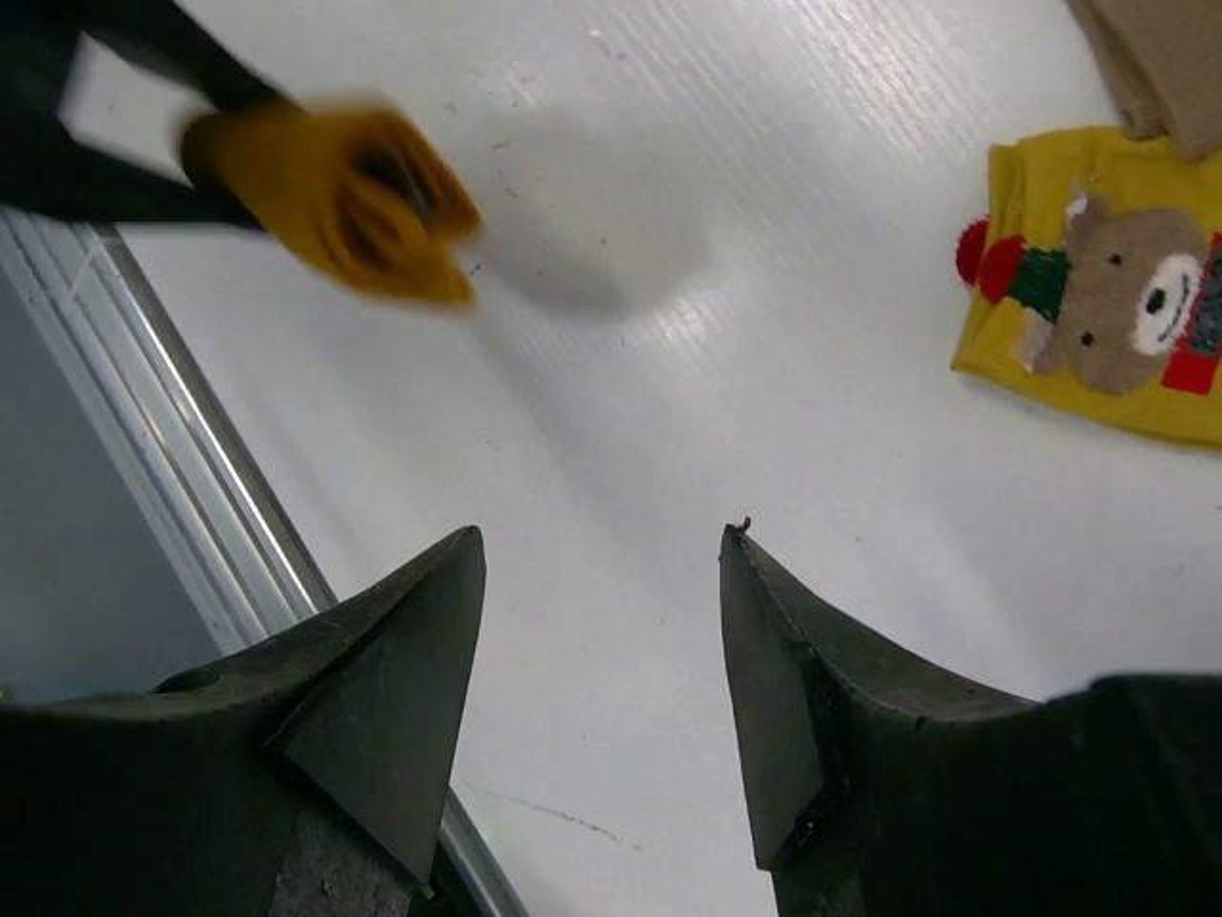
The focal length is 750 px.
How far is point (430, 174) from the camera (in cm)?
21.5
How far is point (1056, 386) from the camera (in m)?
0.216
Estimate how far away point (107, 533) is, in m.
0.477
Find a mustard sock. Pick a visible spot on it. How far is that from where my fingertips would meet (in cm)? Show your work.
Where the fingertips would meet: at (599, 548), depth ≈ 14.9 cm
Mustard sock: at (1093, 266), depth ≈ 21.4 cm
Forward = object depth − fingertip depth = 21.4 − 14.9 = 6.5 cm
Right of the fingertips ≈ 14.0 cm
Down from the fingertips ≈ -7.3 cm
Total distance = √(forward² + right² + down²) = √(6.5² + 14.0² + (-7.3)²) = 17.1 cm
